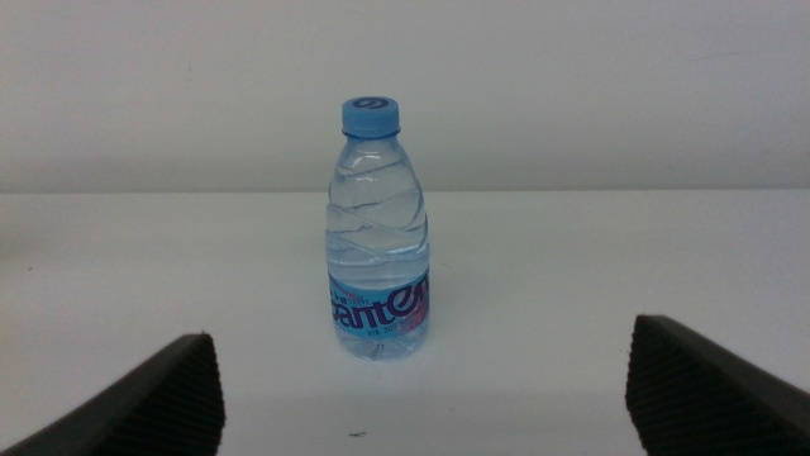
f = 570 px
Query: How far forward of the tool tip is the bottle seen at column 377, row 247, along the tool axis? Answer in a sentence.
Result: The remaining forward travel before the fingers are even with the bottle seen at column 377, row 247 is 0.194 m.
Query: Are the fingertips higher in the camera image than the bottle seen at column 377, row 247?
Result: No.
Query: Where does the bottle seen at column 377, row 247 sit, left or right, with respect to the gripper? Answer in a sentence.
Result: Relative to my fingers, the bottle seen at column 377, row 247 is on my left.
